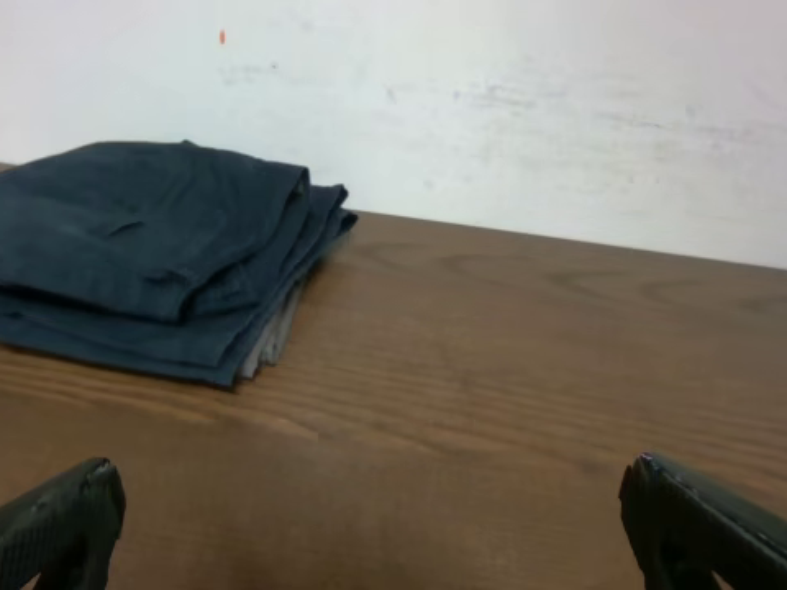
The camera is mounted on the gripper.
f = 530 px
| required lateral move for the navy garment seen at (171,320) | Left |
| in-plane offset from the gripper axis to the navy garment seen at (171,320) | Left by 5.1 in and down by 3.6 in |
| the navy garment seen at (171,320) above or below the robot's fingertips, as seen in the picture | Above |
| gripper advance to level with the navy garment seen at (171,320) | 9.0 in |
